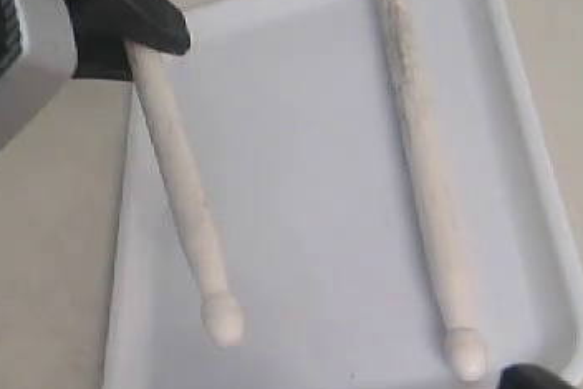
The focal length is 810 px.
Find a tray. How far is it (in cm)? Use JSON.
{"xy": [327, 371], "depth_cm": 33.1}
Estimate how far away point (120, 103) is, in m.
0.462
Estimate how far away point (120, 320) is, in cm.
37.6
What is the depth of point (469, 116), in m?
0.372
